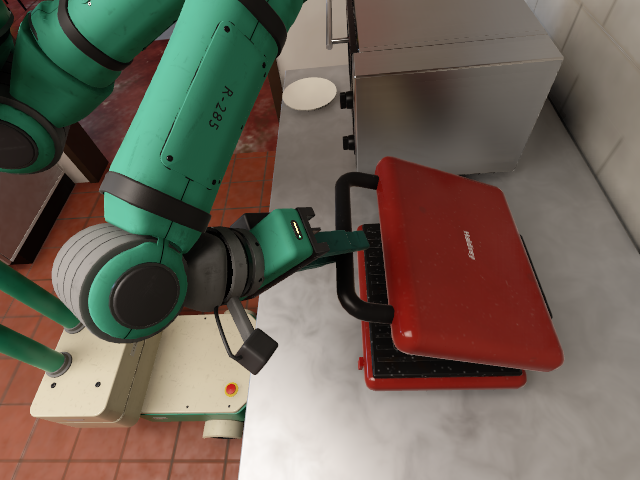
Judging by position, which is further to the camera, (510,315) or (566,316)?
(566,316)

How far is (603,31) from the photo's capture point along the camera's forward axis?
71.0 cm

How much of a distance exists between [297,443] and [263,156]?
1.93 meters

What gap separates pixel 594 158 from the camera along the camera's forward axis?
756mm

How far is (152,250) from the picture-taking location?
0.800ft

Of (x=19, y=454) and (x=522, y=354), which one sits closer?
(x=522, y=354)

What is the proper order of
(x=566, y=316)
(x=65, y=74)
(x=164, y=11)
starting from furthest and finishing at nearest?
(x=566, y=316) → (x=65, y=74) → (x=164, y=11)

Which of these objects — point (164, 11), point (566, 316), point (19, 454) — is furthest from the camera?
point (19, 454)

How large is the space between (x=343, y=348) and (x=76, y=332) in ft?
3.43

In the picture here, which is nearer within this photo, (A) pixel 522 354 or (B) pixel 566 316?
(A) pixel 522 354

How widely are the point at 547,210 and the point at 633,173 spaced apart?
143mm

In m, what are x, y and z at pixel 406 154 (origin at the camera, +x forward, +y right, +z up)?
(0.729, 0.171, 0.169)

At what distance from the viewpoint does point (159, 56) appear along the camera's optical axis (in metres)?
3.13

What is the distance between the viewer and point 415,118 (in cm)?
66.1

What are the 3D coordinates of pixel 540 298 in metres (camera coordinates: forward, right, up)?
(0.483, 0.289, -0.077)

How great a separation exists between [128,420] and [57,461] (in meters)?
0.50

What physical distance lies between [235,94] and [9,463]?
1.85 metres

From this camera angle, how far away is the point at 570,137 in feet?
2.72

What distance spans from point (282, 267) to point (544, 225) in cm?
59.9

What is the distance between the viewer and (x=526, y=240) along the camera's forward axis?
0.69 meters

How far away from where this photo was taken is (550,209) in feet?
2.37

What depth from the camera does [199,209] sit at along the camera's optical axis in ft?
0.88

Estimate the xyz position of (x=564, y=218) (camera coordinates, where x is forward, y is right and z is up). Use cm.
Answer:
(70.6, 46.9, 4.1)
